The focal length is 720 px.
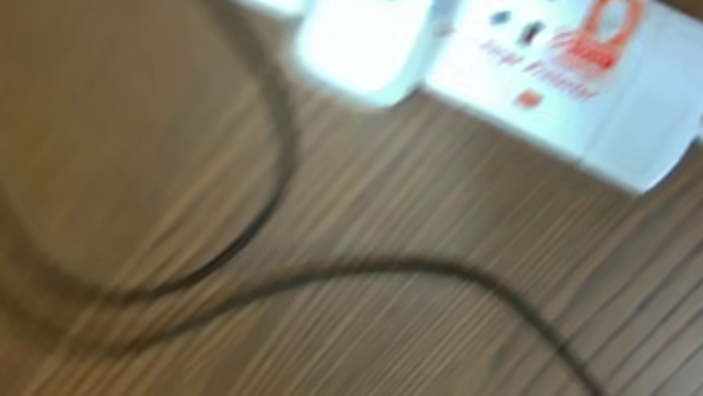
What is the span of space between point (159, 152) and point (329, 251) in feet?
0.31

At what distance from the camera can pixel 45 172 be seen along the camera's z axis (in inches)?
13.93

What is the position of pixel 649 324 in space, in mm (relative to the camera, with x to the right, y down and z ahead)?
(128, 55, 322)

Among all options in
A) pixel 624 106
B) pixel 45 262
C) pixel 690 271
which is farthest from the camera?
pixel 45 262

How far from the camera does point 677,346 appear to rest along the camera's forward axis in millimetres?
322

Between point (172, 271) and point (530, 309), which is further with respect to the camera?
point (172, 271)

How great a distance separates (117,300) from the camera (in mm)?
360

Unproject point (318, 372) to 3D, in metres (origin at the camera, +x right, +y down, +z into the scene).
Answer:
(-0.017, 0.086, 0.351)

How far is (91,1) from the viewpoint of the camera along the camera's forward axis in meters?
0.33

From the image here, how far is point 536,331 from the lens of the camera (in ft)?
1.08

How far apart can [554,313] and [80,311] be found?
0.776 ft

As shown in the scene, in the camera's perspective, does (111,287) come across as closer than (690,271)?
No

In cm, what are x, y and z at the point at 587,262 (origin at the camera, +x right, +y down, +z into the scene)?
(10.2, 2.8, 32.1)

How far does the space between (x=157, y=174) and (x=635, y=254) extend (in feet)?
0.72

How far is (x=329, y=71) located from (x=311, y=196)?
7.9 centimetres

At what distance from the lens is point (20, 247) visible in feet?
1.20

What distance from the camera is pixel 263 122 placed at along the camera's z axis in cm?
33.2

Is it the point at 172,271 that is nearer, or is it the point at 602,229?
the point at 602,229

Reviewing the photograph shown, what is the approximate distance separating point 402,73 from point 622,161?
3.69 inches

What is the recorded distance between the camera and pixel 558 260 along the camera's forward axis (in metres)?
0.32

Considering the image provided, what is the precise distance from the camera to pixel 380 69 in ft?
0.87

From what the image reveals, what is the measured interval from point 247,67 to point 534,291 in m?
0.17

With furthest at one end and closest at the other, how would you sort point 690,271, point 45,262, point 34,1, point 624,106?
point 45,262
point 34,1
point 690,271
point 624,106
